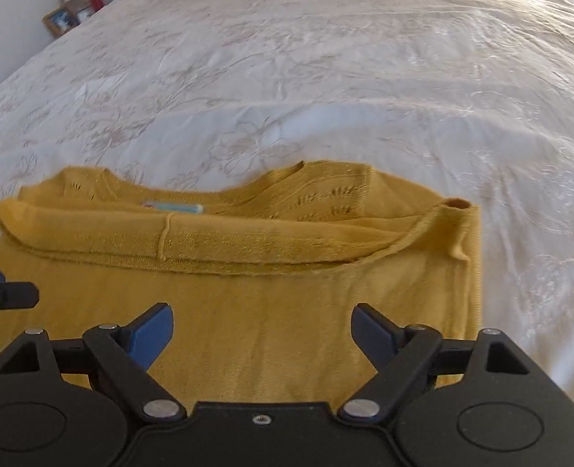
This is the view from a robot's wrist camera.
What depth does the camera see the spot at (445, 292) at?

0.186 m

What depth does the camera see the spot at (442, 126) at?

0.271 m

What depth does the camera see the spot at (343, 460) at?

0.045 m

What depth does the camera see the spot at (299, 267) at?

0.209 m

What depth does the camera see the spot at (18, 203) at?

0.259 m

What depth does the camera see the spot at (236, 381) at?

0.167 m

